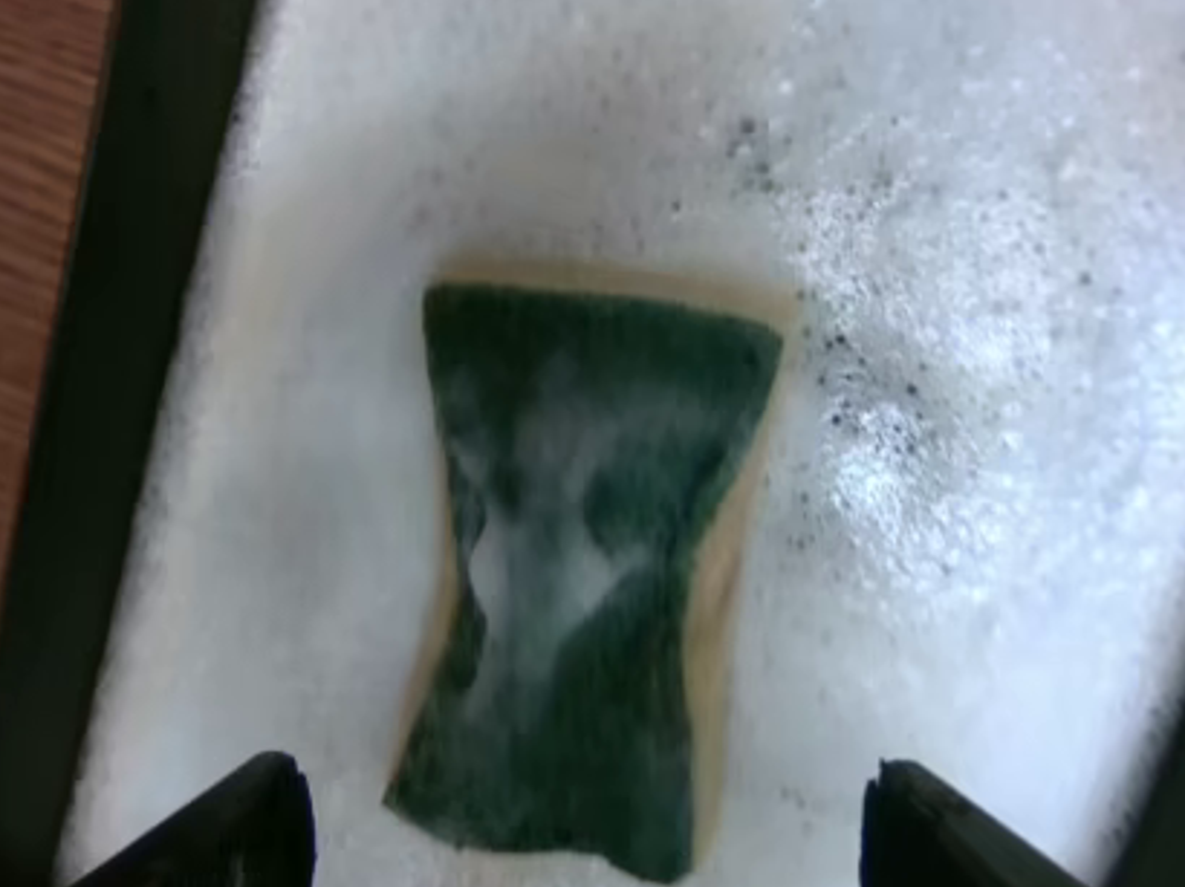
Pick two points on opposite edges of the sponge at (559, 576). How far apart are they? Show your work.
Physical size ≈ 8.5 cm
Endpoints: (512, 852), (607, 297)
Size in pixels = sqrt((607 - 512)^2 + (852 - 297)^2) = 563 px
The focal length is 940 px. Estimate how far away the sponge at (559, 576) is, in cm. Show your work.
Distance = focal length * physical size / size in pixels = 940 * 8.5 / 563 = 14.2 cm
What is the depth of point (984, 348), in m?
0.149
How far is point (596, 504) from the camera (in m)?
0.135
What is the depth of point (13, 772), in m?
0.183
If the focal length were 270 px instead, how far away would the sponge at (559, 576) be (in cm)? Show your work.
Distance = focal length * physical size / size in pixels = 270 * 8.5 / 563 = 4.1 cm
